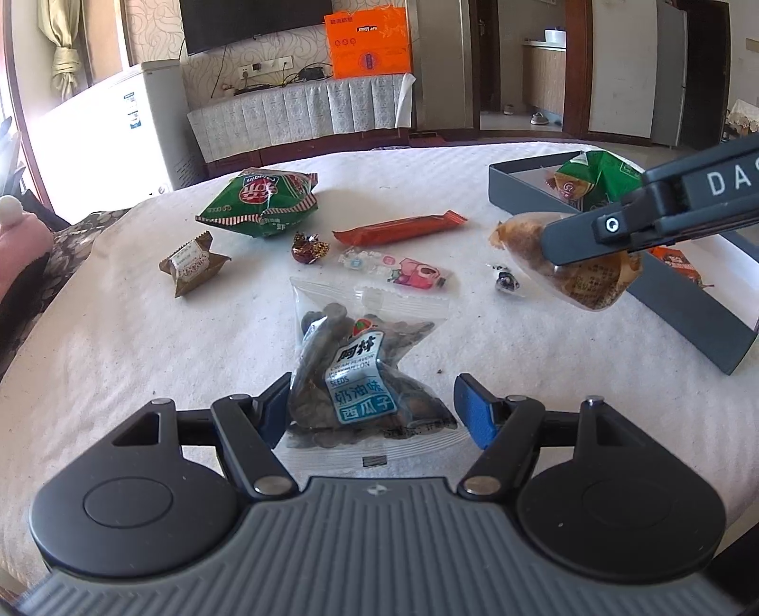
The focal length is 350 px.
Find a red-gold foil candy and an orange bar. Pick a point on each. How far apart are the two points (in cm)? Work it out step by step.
Red-gold foil candy: at (308, 248), depth: about 28.3 cm
Orange bar: at (398, 228), depth: about 30.9 cm
Gap across the image: about 7.8 cm
Depth gap = 30.9 - 28.3 = 2.6 cm
Distance = sqrt(gap across the image^2 + depth gap^2) = sqrt(7.8^2 + 2.6^2) = 8.2 cm
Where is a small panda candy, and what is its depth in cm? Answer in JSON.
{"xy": [506, 278], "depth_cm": 24.0}
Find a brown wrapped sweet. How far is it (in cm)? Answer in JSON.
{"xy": [189, 265], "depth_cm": 28.0}
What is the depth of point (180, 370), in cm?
21.3
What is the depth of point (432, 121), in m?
2.115
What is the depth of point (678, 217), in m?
0.069
